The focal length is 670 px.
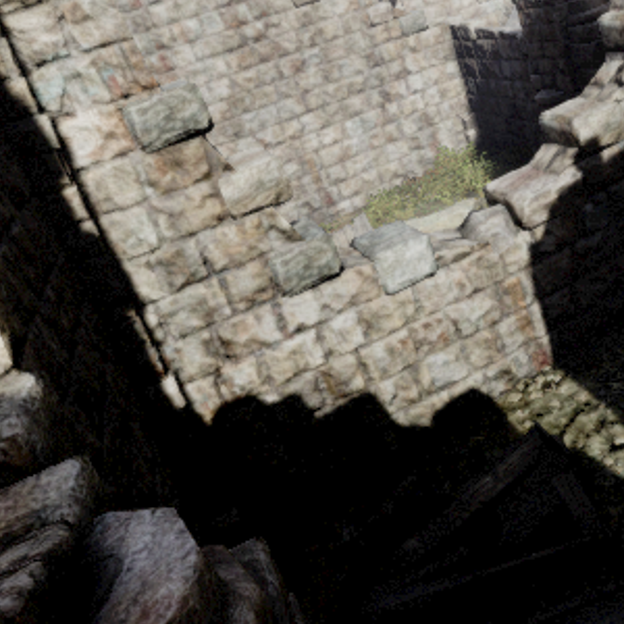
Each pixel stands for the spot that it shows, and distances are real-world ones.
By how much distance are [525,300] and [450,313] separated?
1012mm

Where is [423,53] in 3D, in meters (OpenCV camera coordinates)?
(2.83, -6.57, 15.83)

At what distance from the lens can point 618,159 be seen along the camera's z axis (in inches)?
300

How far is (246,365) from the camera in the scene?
7.23m

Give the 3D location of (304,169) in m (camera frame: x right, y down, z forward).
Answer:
(-0.13, -3.56, 16.06)

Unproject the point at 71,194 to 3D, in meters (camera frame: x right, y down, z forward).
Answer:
(-2.07, -1.07, 5.97)

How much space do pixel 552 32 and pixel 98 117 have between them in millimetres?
8968

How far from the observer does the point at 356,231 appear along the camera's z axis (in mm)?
12471

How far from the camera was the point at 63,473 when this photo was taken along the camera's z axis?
2726 mm

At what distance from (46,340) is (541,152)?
20.4 feet

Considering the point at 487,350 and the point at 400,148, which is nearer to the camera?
the point at 487,350

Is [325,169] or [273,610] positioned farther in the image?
[325,169]

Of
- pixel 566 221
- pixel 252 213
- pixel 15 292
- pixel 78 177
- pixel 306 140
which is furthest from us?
pixel 306 140

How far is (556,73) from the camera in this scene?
11845 millimetres

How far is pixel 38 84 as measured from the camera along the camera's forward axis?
5.87 meters

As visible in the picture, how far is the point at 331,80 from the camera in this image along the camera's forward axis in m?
15.5

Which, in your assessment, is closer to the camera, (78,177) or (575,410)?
(78,177)

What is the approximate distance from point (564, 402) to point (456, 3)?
17272 mm

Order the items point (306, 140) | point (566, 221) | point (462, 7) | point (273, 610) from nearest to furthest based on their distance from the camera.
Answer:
point (273, 610) < point (566, 221) < point (306, 140) < point (462, 7)

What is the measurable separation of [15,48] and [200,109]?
1.60 meters

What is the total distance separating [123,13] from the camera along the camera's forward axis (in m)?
14.0

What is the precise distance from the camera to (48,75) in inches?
231

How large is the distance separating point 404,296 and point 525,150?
29.7 feet
